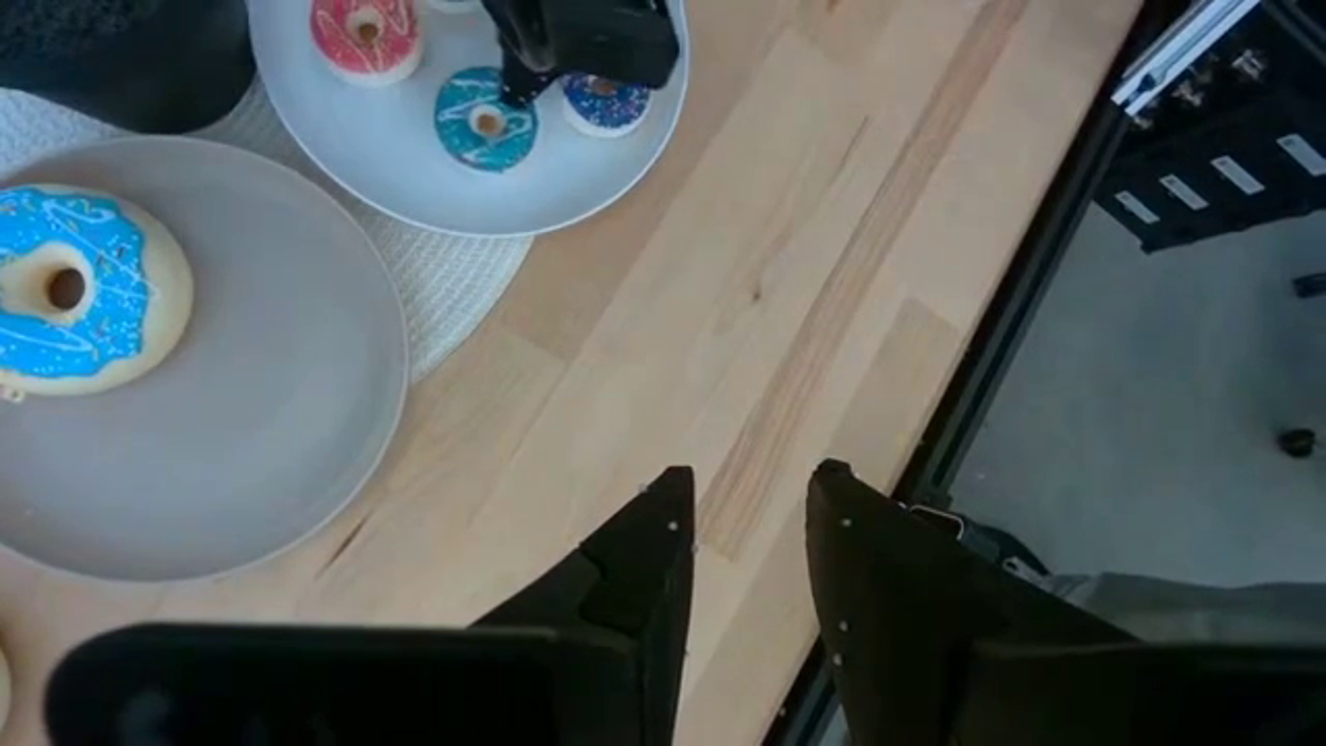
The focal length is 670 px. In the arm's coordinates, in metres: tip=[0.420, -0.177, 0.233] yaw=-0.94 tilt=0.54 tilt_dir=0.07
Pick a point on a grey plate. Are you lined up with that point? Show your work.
Grey plate: at (173, 475)
Where the gripper would land: (548, 465)
Offset right in the picture ≈ -0.163 m
Offset up in the picture ≈ -0.004 m
Picture right, in the arm's axes = (cos(yaw), sin(yaw)) = (cos(-0.94), sin(-0.94)) = (0.590, -0.808)
Picture up, in the arm's axes = (-sin(yaw), cos(yaw)) = (0.808, 0.590)
Move = offset right × picture right + offset up × picture up = -0.163 × (0.590, -0.808) + (-0.004) × (0.808, 0.590) = (-0.099, 0.129) m
Goal = tip + move = (0.420, -0.177) + (-0.099, 0.129) = (0.321, -0.048) m
Distance to move = √((-0.099)² + 0.129²) = 0.163 m
Lined up (within 0.02 m)? 0.163 ≥ 0.02, so no
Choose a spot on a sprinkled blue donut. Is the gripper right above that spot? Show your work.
Sprinkled blue donut: at (489, 154)
Where the gripper would land: (548, 465)
Offset right in the picture ≈ -0.033 m
Offset up in the picture ≈ 0.144 m
Picture right, in the arm's axes = (cos(yaw), sin(yaw)) = (cos(-0.94), sin(-0.94)) = (0.590, -0.808)
Picture up, in the arm's axes = (-sin(yaw), cos(yaw)) = (0.808, 0.590)
Move = offset right × picture right + offset up × picture up = -0.033 × (0.590, -0.808) + 0.144 × (0.808, 0.590) = (0.097, 0.112) m
Goal = tip + move = (0.420, -0.177) + (0.097, 0.112) = (0.517, -0.065) m
Distance to move = √(0.097² + 0.112²) = 0.148 m
Lined up (within 0.02 m)? 0.148 ≥ 0.02, so no
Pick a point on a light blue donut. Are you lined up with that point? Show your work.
Light blue donut: at (48, 351)
Where the gripper would land: (548, 465)
Offset right in the picture ≈ -0.195 m
Offset up in the picture ≈ 0.046 m
Picture right, in the arm's axes = (cos(yaw), sin(yaw)) = (cos(-0.94), sin(-0.94)) = (0.590, -0.808)
Picture up, in the arm's axes = (-sin(yaw), cos(yaw)) = (0.808, 0.590)
Move = offset right × picture right + offset up × picture up = -0.195 × (0.590, -0.808) + 0.046 × (0.808, 0.590) = (-0.078, 0.185) m
Goal = tip + move = (0.420, -0.177) + (-0.078, 0.185) = (0.342, 0.008) m
Distance to move = √((-0.078)² + 0.185²) = 0.201 m
Lined up (within 0.02 m)? 0.201 ≥ 0.02, so no
